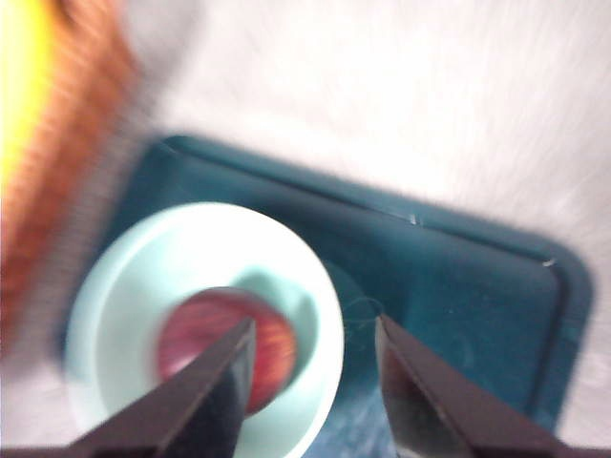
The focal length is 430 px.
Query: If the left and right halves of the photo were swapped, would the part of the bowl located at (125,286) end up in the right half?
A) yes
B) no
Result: A
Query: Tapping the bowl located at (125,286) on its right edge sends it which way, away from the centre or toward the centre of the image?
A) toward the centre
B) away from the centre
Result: B
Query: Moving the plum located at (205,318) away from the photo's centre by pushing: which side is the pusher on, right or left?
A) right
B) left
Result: A
